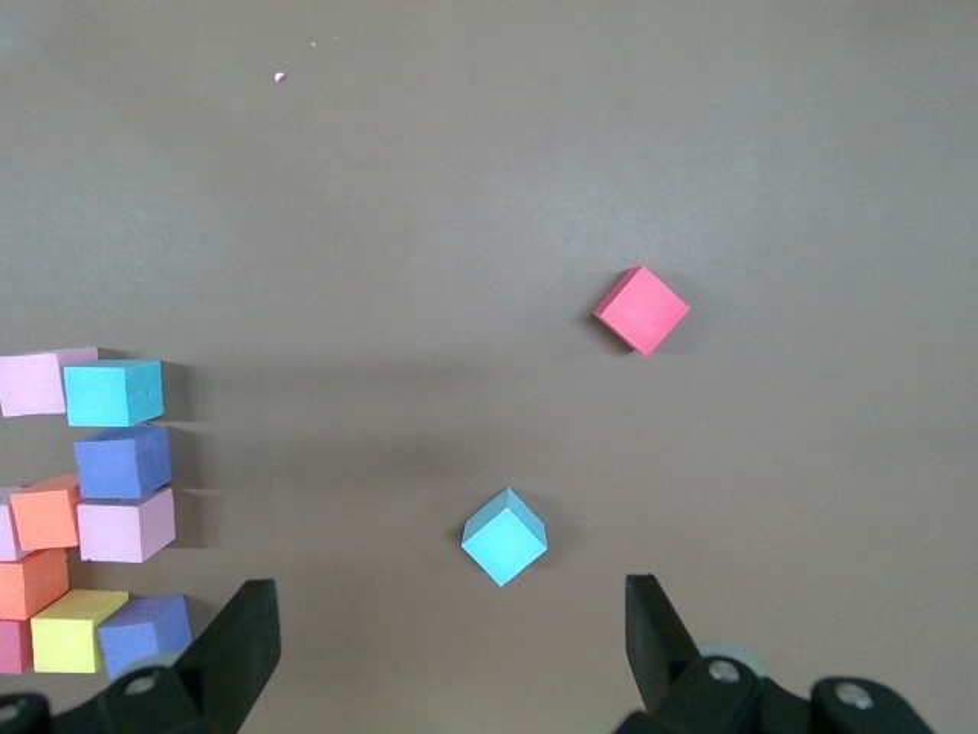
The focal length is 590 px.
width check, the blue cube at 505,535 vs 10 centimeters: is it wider No.
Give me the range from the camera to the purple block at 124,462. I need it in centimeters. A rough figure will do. It's about 57 centimeters away.
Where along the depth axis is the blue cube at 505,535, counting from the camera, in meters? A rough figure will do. That's 0.57 meters.
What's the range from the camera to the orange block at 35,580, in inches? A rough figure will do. It's roughly 24 inches from the lens.
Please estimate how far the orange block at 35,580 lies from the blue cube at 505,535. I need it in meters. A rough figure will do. I'd say 0.49 meters.
